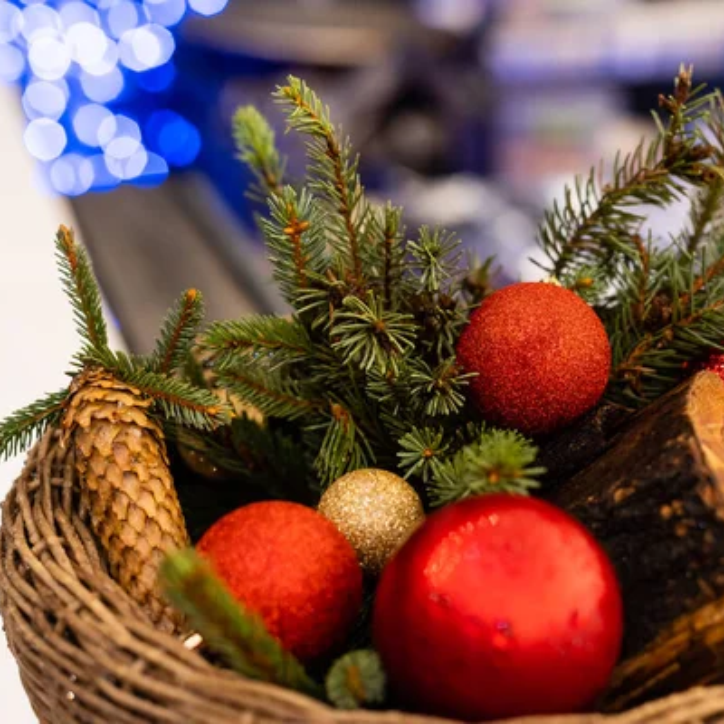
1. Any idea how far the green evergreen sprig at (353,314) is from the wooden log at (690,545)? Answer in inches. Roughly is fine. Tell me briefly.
6 inches
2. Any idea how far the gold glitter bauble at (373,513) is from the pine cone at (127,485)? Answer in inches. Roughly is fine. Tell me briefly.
4 inches
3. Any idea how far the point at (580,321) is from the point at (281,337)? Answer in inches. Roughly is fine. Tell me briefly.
5 inches
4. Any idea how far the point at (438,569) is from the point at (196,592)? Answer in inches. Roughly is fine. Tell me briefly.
3 inches
